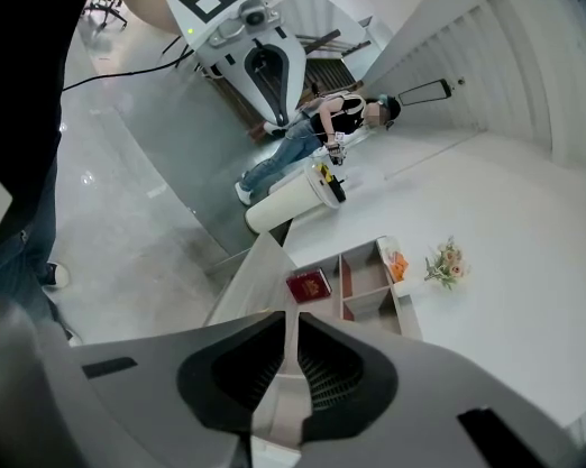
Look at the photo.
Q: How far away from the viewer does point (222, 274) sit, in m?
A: 1.210
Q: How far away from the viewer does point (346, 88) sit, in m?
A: 2.797
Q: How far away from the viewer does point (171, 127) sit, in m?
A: 1.191
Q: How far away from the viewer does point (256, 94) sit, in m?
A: 0.151
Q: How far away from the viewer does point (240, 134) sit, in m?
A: 2.045
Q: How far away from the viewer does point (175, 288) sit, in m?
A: 1.008
